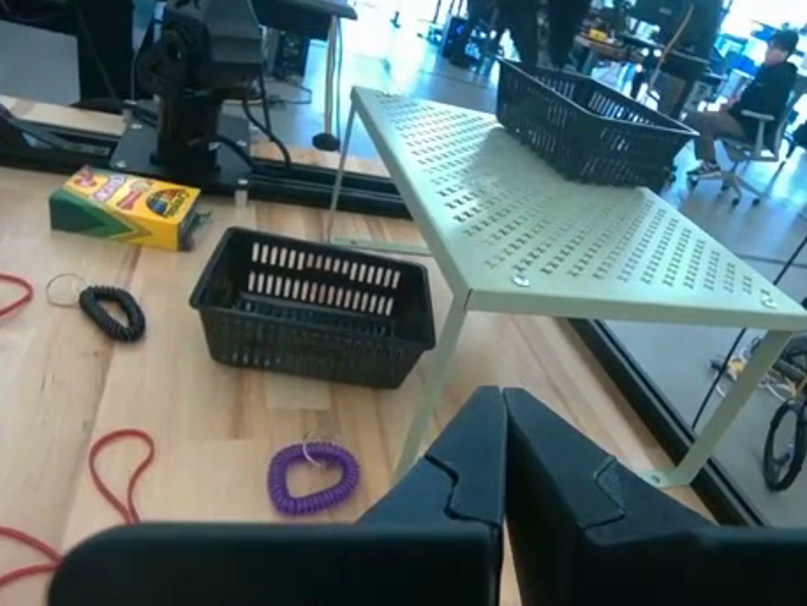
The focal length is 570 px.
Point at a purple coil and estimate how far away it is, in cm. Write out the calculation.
Pixel: (321, 501)
Endpoints: (268, 479), (358, 479)
Size in pixels = 358 - 268 = 90 px
Real size: about 5.0 cm
Depth = focal length * real size / size in pixels = 570 * 5.0 / 90 = 31.7 cm
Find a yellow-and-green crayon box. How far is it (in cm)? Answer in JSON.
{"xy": [113, 205], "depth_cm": 45.9}
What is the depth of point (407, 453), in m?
0.31
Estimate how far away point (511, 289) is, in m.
0.26
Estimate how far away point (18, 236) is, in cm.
43.4
